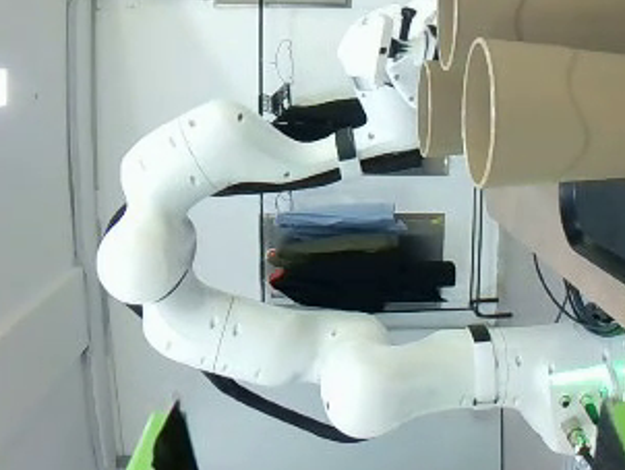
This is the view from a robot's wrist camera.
Relative to the camera, the cups at (601, 119) sits at a depth of 38 centimetres.
Going straight from the cups at (601, 119) to pixel (437, 220) covers 380 centimetres.
From the viewpoint, pixel (437, 220) is farther than pixel (325, 158) by approximately 317 centimetres.
